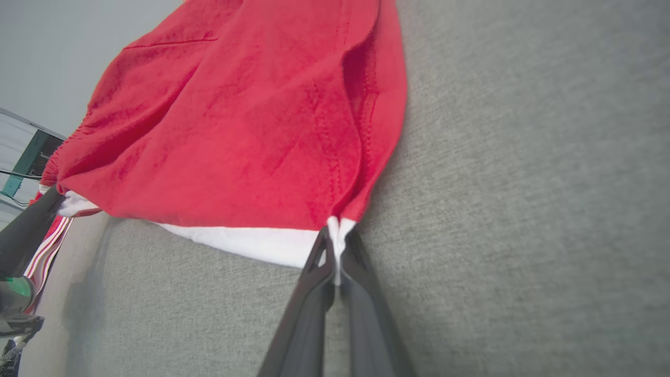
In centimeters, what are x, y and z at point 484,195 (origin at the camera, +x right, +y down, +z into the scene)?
(4.4, -0.4, 7.6)

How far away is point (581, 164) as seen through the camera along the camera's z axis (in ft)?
0.213

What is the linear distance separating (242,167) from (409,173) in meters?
0.082

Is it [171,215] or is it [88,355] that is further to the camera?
[88,355]

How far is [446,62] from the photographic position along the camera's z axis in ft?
0.309

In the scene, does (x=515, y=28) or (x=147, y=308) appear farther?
(x=147, y=308)

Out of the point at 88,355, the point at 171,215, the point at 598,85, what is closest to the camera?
the point at 598,85

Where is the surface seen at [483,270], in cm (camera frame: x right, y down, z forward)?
(4.1, 1.7, 7.1)

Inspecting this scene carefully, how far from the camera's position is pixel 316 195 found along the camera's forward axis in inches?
3.95

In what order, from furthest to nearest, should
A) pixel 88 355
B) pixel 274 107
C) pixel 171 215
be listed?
pixel 88 355 > pixel 171 215 > pixel 274 107

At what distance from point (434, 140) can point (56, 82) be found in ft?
3.316

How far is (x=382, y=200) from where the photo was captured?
0.091m

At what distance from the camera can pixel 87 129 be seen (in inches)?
7.97

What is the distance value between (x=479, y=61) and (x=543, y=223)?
0.059 metres

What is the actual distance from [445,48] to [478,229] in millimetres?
70

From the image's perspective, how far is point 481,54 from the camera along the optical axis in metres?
0.087

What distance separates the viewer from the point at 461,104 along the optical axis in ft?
0.284

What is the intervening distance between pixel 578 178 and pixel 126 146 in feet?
0.857

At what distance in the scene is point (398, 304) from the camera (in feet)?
0.262

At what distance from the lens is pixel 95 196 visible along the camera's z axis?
7.11 inches

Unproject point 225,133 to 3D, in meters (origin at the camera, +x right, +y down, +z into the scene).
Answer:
(-0.061, -0.042, 0.144)

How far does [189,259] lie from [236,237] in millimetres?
48

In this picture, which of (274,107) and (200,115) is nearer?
(274,107)
